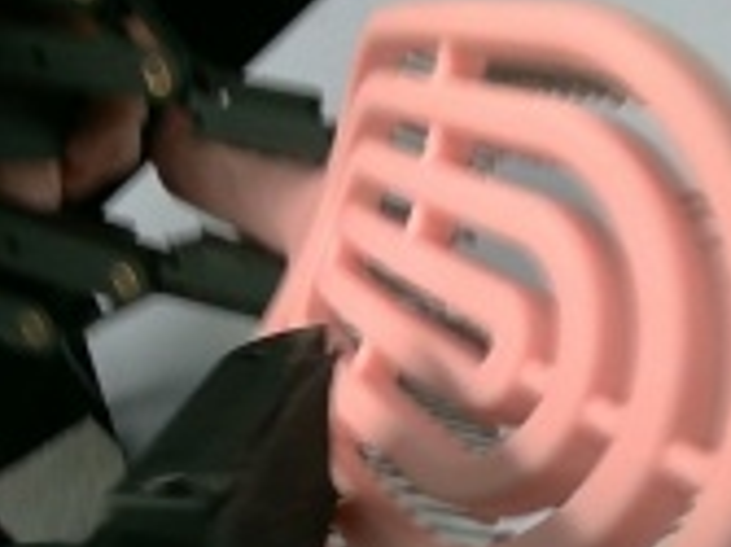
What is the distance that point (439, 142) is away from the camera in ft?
0.48

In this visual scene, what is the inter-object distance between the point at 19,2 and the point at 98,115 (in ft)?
0.10

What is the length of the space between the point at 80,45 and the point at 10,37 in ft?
0.04

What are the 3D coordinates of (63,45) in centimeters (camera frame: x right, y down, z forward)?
(-5.7, -4.4, 19.5)

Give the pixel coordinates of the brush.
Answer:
[667,334]

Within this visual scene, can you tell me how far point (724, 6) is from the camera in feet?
1.15

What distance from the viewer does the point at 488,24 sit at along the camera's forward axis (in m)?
0.14

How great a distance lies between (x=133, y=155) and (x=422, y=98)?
0.10 metres

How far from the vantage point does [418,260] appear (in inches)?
5.86

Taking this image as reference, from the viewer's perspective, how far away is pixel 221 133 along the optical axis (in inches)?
7.60

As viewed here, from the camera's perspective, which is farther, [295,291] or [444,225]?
[295,291]

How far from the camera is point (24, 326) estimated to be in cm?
20.5

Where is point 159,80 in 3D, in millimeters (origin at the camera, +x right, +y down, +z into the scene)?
(-39, -37, 194)

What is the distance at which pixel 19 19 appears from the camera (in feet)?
0.66

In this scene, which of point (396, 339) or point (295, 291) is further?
point (295, 291)

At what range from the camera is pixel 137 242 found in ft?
0.66

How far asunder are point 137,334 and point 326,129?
32.4cm
